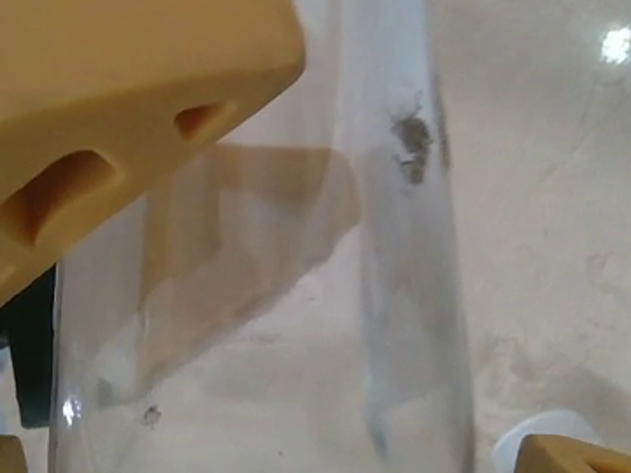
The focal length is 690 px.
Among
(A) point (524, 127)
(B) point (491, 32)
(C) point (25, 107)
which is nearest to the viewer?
(C) point (25, 107)

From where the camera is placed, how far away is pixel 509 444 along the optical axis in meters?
0.29

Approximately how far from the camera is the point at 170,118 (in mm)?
61

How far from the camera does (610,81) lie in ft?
1.11

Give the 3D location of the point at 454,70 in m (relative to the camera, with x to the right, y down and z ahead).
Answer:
(0.080, -0.096, 0.403)

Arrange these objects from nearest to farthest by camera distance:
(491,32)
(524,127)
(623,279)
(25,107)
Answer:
(25,107) < (623,279) < (524,127) < (491,32)

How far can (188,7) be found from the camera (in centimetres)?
6.1

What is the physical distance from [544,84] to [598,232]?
90 millimetres

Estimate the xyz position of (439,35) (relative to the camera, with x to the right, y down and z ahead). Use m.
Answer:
(0.074, -0.122, 0.421)

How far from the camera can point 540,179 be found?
343 millimetres

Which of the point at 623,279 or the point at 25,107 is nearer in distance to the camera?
the point at 25,107

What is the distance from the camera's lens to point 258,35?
0.07 metres

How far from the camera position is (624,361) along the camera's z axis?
0.29 m

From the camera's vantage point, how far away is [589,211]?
321mm

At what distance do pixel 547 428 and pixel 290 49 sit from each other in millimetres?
250

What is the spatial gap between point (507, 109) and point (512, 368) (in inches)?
5.43

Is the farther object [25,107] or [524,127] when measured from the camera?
[524,127]

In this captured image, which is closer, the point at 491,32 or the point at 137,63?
the point at 137,63

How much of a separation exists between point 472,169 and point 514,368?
0.11 metres

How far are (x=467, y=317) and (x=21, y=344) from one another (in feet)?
0.82

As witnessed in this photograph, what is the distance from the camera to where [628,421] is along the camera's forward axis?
11.00 inches

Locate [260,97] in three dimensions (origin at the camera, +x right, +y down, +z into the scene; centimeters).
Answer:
(-0.6, -1.4, 6.8)

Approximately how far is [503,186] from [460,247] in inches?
1.49
